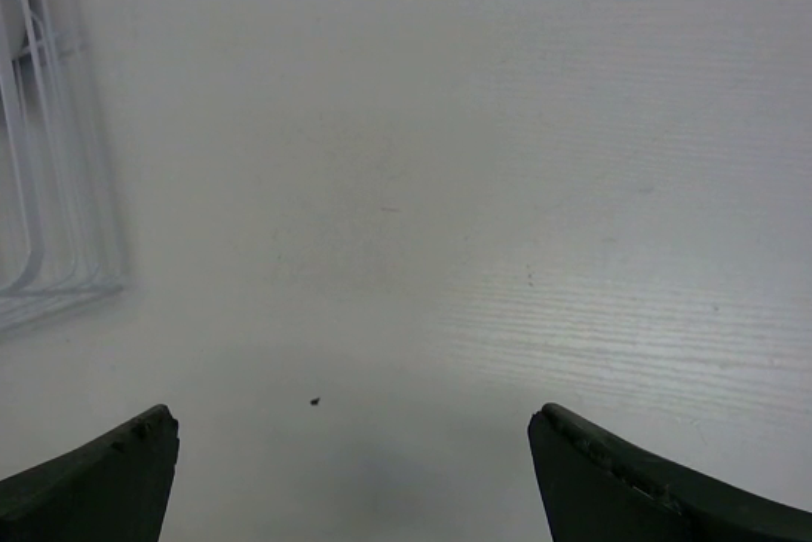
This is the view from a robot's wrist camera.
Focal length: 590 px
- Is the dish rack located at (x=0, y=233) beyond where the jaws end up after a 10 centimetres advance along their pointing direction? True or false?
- True.
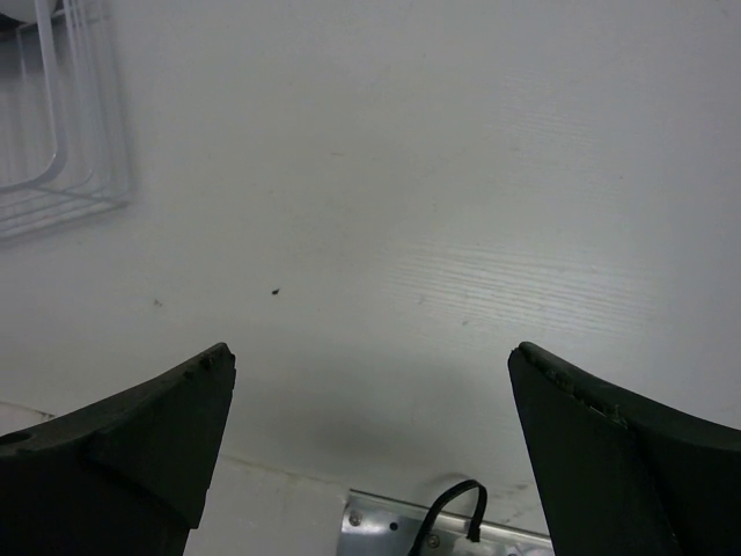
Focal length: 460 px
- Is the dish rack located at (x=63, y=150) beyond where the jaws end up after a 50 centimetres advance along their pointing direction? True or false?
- False.
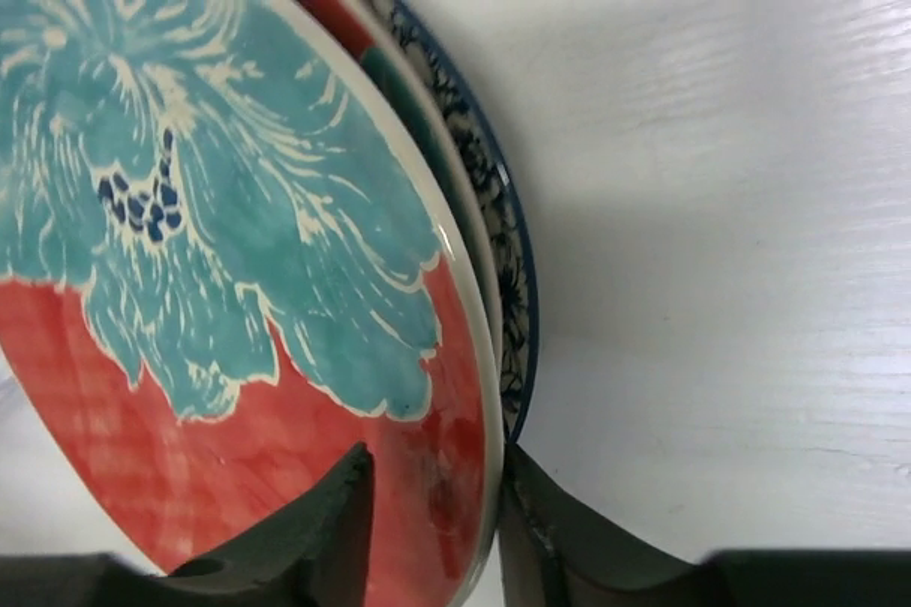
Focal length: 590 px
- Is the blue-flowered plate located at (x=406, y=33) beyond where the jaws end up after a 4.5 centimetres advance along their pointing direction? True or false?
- True.
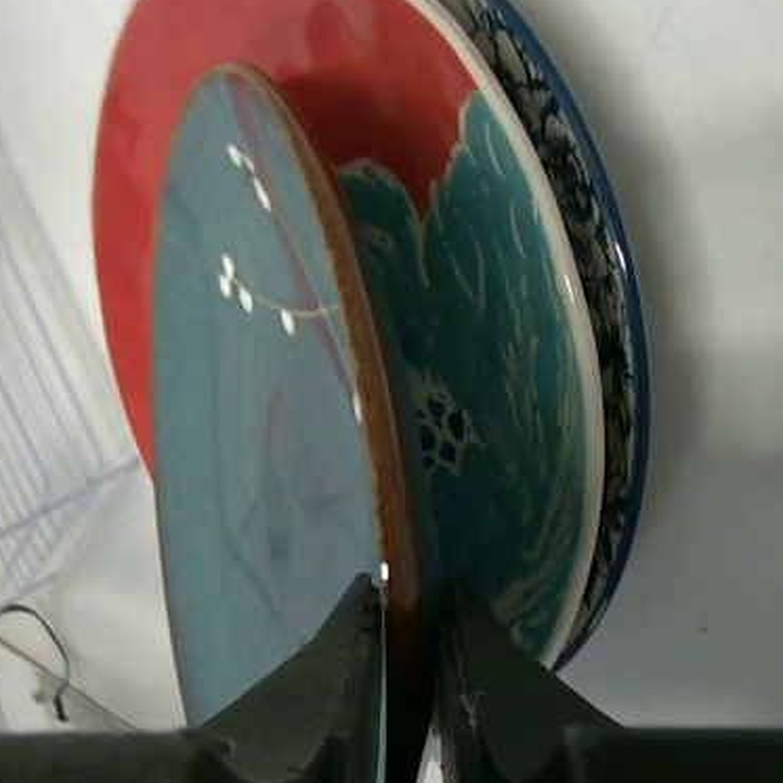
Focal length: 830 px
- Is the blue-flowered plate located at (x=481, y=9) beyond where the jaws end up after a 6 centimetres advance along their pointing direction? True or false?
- True.
